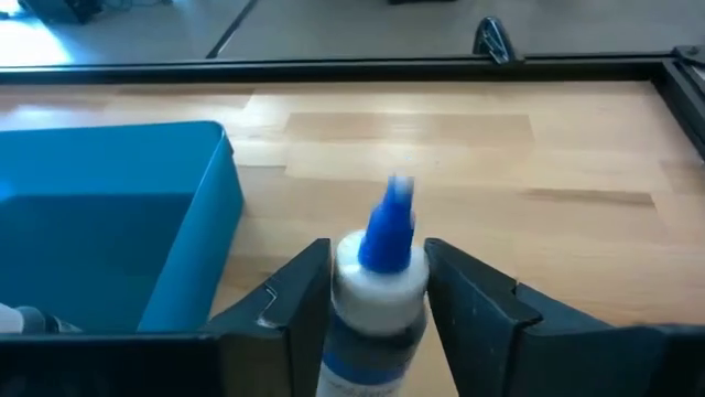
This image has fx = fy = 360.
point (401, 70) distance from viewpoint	14.5 inches
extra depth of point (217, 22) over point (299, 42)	14.3 inches
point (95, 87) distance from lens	17.3 inches
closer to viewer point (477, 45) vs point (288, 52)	point (477, 45)
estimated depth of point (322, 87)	15.2 inches
